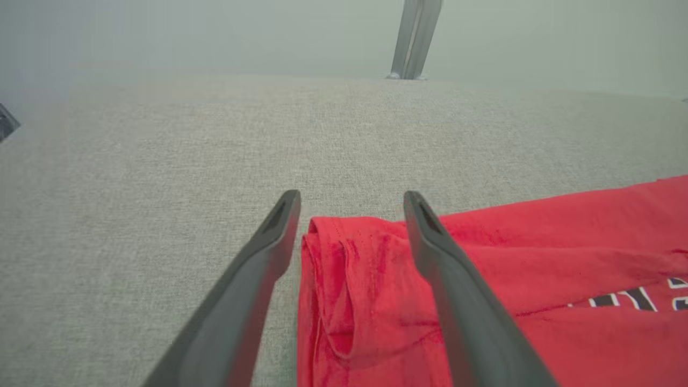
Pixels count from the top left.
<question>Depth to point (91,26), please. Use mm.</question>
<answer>501 mm.</answer>
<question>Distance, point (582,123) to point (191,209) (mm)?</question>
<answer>417 mm.</answer>
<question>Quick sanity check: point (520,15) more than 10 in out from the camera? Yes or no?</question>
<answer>Yes.</answer>
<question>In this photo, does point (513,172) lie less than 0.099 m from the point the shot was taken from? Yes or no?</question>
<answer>No.</answer>
